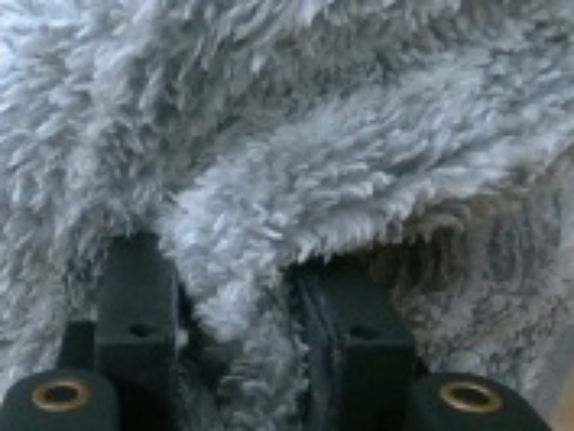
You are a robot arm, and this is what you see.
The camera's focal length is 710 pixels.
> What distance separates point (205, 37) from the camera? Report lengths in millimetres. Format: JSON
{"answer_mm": 87}
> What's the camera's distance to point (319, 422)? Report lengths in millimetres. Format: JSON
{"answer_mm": 84}
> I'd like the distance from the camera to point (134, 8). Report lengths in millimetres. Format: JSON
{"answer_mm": 86}
